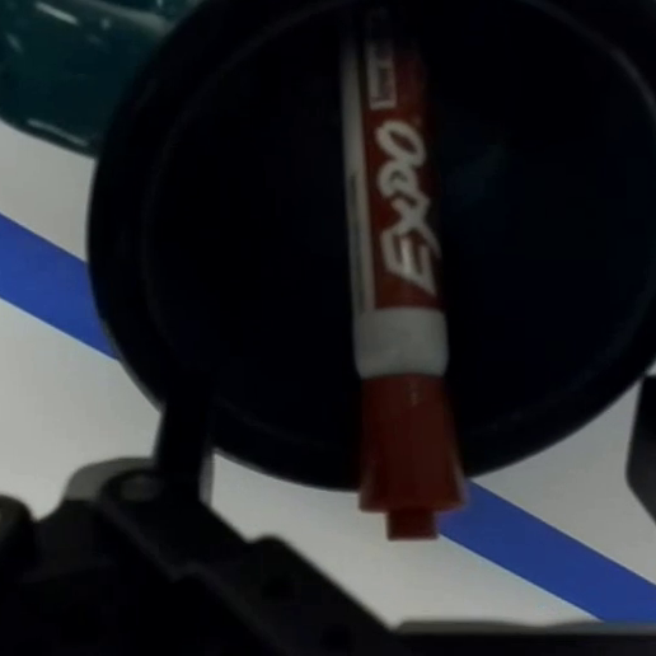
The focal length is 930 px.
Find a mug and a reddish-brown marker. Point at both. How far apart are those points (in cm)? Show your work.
Mug: at (146, 54), depth ≈ 14.1 cm
Reddish-brown marker: at (412, 486), depth ≈ 15.2 cm
Difference across the image ≈ 7.9 cm
Depth difference = 15.2 − 14.1 = 1.1 cm
Straight-line distance = √(difference across the image² + depth difference²) = √(7.9² + 1.1²) = 8.0 cm
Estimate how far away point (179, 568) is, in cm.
9.7
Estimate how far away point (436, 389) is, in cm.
15.9
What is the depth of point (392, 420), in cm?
15.6
